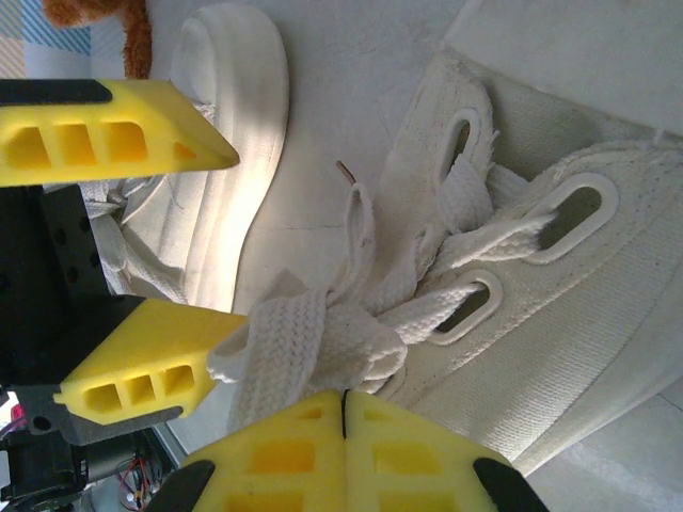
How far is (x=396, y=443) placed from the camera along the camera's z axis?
7.1 cm

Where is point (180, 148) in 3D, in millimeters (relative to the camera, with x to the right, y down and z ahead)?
(-44, -31, 119)

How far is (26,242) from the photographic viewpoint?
0.144 metres

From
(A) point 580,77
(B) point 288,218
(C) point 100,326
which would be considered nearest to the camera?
(A) point 580,77

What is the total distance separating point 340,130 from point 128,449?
1.577 feet

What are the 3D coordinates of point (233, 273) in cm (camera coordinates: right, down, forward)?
(-7.5, 1.2, 30.3)

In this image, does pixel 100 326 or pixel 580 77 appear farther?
pixel 100 326

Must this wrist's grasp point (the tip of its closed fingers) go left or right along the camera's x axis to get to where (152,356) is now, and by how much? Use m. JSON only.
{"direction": "left", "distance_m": 0.064}

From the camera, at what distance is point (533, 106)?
0.096m

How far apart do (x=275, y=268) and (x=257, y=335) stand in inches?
6.77

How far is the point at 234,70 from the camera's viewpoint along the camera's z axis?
0.219m

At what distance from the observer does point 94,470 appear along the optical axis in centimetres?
47.5

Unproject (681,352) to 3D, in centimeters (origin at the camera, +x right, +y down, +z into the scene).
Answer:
(7.1, 1.9, 8.5)

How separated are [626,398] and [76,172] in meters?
0.147

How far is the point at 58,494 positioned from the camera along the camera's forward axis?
1.432 feet

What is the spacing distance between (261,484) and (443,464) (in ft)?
0.089

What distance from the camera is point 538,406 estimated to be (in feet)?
0.326

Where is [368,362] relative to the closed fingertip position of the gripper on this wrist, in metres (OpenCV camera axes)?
(0.006, -0.010, 0.007)

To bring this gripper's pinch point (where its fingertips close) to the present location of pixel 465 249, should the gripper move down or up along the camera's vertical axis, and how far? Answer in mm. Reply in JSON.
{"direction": "up", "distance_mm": 37}

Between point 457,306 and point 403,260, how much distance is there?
1.8cm

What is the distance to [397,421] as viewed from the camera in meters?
0.076

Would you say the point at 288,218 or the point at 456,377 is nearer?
the point at 456,377

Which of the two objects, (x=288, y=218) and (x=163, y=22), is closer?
(x=288, y=218)

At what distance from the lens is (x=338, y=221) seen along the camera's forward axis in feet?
0.727

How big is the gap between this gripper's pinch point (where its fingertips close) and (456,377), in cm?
3.4

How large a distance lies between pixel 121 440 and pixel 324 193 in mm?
448

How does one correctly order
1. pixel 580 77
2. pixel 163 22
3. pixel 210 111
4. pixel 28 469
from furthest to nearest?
pixel 28 469 > pixel 163 22 > pixel 210 111 > pixel 580 77
